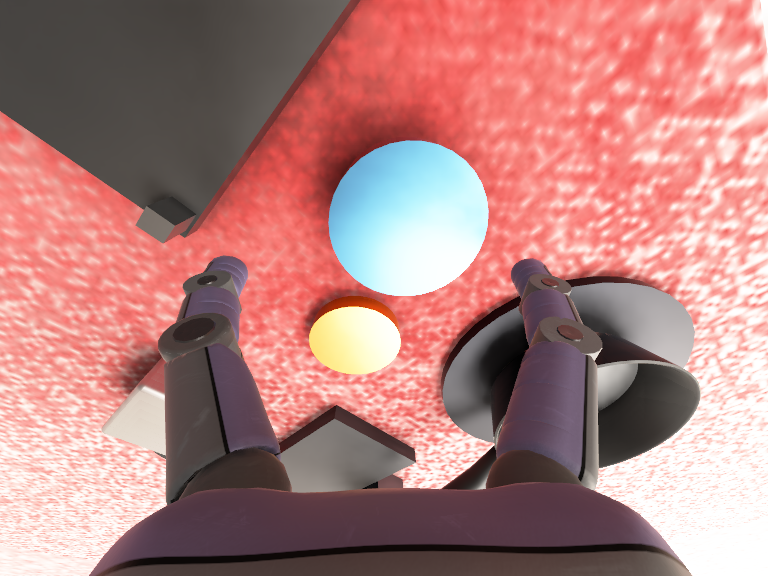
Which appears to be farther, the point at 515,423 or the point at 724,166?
the point at 724,166

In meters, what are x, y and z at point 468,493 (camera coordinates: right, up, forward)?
(0.014, -0.034, 0.044)

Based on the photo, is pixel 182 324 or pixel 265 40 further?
pixel 265 40

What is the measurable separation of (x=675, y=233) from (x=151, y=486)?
0.655 meters

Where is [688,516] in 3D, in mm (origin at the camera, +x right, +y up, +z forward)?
(550, -412, 487)

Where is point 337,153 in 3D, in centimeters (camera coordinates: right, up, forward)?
(-2.8, 8.1, 16.3)

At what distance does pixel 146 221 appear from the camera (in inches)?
5.76

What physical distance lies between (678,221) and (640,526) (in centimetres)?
24.6

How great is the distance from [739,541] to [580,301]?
867 mm

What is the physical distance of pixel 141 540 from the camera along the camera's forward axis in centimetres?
3.5

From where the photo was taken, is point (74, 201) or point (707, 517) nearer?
point (74, 201)

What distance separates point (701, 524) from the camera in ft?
1.673

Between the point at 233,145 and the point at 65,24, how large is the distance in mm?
77

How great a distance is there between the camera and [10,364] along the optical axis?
250 millimetres

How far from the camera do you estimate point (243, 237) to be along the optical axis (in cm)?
19.0

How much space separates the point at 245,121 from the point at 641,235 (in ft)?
0.885

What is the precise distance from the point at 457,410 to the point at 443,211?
0.223 metres

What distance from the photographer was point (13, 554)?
1.681 feet

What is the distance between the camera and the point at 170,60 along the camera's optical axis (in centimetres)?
12.7

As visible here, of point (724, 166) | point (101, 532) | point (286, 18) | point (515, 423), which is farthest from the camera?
point (101, 532)

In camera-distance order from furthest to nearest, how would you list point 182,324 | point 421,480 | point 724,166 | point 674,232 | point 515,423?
1. point 421,480
2. point 674,232
3. point 724,166
4. point 182,324
5. point 515,423

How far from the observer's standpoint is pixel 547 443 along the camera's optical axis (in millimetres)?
56

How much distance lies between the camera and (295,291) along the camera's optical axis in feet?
0.705
